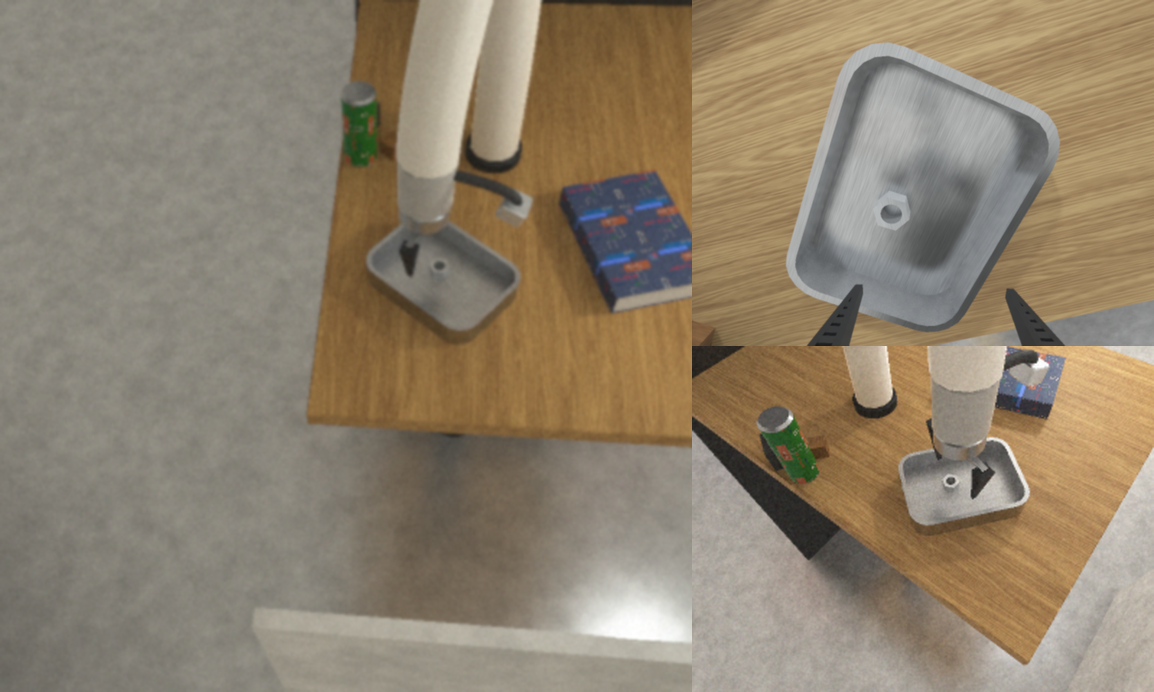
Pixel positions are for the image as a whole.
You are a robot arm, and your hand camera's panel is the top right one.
The tray seen at (942, 178) or the spot at pixel (904, 48), farther from camera?
tray seen at (942, 178)

is the spot at pixel (1016, 100) nearer to camera compared to the nut seen at (888, 218)
Yes.

how far is the nut seen at (888, 218) from the tray seen at (942, 178) in real life
Measure in mm. Leave out the unit.
55

Find the depth of the spot at pixel (940, 332). Measure in mm. Leave out the unit.
248

the depth at the spot at pixel (1075, 275) in mm? Leave out the unit.
225

How long would a straight line from the spot at pixel (940, 332) to the spot at pixel (922, 307) be in mm? Leave out the unit.
57

For this image, determine the depth of the spot at pixel (738, 180). Measure in mm. Leave out the unit.
200

